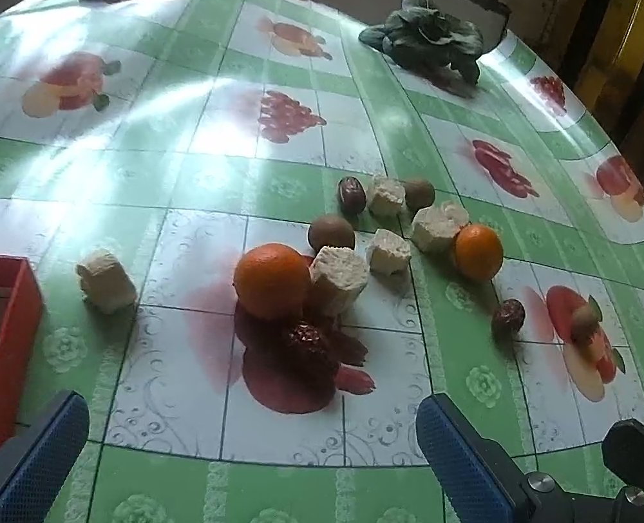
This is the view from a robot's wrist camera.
Checking the point at column 127, row 15 against the point at column 91, row 138, the farther from the camera turns out to be the point at column 127, row 15.
As for the point at column 192, row 174 and the point at column 495, row 374, the farther away is the point at column 192, row 174.
Measured point to point, the point at column 127, row 15 and the point at column 495, row 374 are 45.5cm apart.
Ranking the point at column 213, row 380 and the point at column 302, row 147 by depth, the farther comes out as the point at column 302, row 147.
